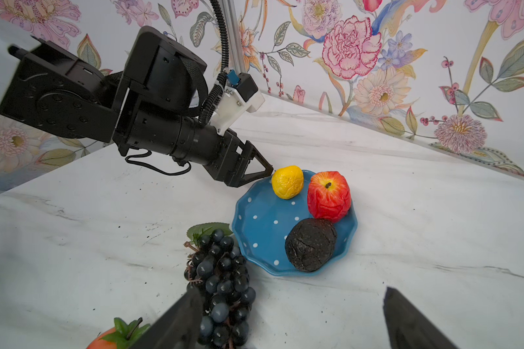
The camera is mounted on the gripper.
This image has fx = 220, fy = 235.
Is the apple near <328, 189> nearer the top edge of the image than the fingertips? Yes.
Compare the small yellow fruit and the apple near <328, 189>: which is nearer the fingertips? apple
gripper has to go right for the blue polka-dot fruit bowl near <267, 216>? No.
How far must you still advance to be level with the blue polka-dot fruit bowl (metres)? 0.245
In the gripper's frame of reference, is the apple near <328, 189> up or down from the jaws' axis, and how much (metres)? down by 0.064
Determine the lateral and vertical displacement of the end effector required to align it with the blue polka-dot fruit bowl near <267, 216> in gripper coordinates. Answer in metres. left by 0.044, down by 0.129
